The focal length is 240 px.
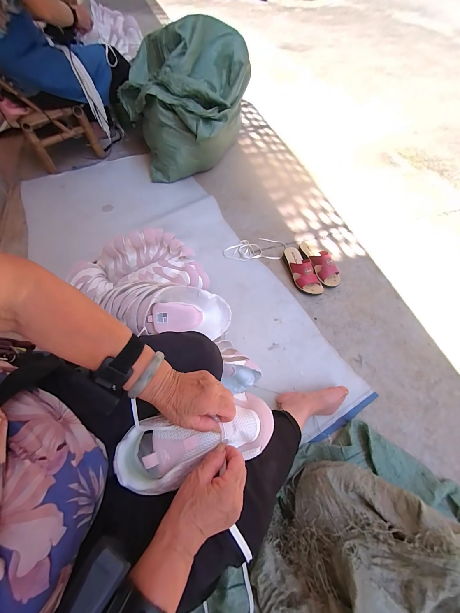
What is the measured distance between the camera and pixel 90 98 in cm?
101.6

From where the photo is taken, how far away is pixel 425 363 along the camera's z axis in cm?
77.3

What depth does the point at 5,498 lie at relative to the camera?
0.709 feet

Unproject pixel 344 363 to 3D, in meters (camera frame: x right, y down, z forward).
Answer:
(0.369, 0.182, 0.766)

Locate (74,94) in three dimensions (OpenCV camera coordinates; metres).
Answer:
(-0.632, -0.861, 0.967)

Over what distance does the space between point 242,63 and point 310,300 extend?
102.8 centimetres

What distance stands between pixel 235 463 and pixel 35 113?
1.45m

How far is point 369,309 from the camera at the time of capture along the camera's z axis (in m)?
0.86

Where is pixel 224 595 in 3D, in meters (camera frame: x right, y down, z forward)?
(-0.010, 0.568, 0.467)

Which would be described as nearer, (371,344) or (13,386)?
(13,386)

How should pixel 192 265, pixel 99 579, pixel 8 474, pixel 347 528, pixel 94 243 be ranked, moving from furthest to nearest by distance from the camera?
pixel 94 243 > pixel 192 265 > pixel 347 528 > pixel 8 474 > pixel 99 579

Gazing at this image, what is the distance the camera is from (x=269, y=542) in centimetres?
48.3

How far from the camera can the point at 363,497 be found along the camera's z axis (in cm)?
49.0

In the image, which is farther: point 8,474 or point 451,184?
point 451,184

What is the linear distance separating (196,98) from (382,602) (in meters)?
1.44

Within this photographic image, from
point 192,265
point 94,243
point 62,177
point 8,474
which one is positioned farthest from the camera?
point 62,177

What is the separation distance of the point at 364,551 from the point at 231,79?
1.59m

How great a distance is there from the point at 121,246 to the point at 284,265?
58.5 cm

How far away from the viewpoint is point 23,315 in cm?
23.7

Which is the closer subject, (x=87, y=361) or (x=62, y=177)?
(x=87, y=361)

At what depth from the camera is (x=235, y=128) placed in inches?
44.66

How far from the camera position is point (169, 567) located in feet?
0.73

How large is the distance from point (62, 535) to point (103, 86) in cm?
152.3
